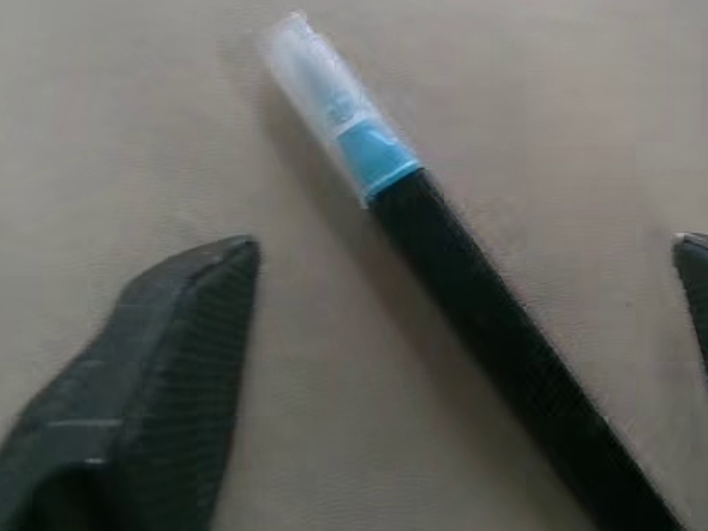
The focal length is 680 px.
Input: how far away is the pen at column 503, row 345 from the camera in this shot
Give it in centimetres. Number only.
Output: 9.6
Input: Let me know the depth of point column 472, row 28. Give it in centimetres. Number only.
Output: 11.6
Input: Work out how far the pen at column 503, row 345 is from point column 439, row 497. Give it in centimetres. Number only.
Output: 2.3
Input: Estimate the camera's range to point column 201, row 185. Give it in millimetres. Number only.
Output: 107
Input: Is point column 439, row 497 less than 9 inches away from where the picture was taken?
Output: yes
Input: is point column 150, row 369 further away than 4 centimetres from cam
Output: yes
